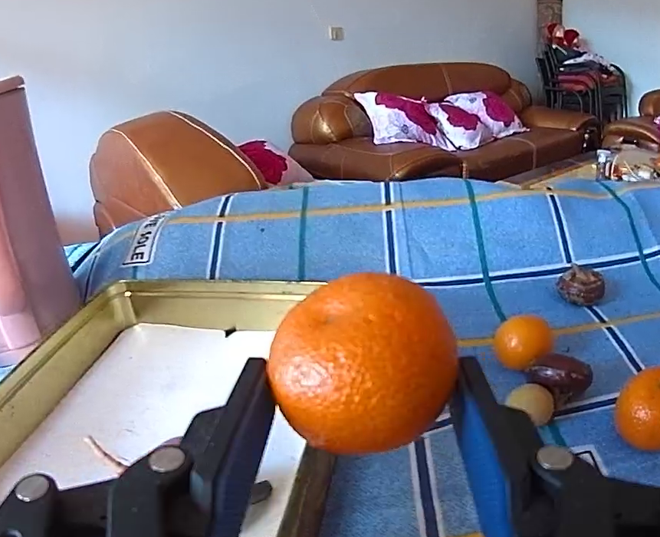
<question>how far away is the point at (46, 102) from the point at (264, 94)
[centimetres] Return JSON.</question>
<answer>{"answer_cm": 125}</answer>
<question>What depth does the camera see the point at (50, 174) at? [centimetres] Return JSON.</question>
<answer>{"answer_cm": 205}</answer>
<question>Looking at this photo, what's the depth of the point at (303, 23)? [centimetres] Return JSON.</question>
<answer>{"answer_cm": 256}</answer>
